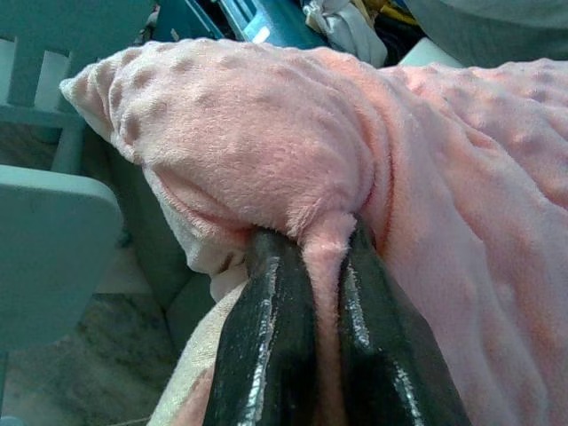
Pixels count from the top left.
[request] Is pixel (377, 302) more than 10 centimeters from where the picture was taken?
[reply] No.
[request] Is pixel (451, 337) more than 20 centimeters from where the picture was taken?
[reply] No.
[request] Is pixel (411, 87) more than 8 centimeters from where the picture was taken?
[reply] Yes.
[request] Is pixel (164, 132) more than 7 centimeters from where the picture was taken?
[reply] Yes.
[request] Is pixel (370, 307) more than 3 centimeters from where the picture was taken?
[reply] Yes.
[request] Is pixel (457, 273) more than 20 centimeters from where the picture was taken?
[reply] No.
